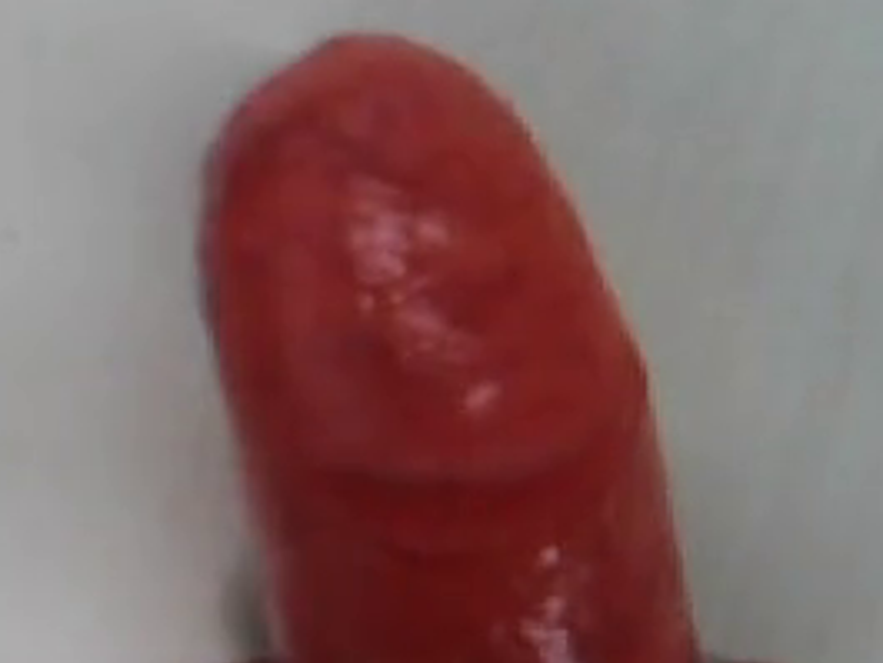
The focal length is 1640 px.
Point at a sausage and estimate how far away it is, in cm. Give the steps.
Position in the image: (438, 404)
Edge pixels: (283, 656), (690, 615)
Size in pixels = sqrt((690 - 283)**2 + (656 - 615)**2) = 409 px
Real size ~ 2.7 cm
Depth = focal length * real size / size in pixels = 1640 * 2.7 / 409 = 10.8 cm
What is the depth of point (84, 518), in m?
0.117
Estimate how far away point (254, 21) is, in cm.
11.3
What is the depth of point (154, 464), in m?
0.117
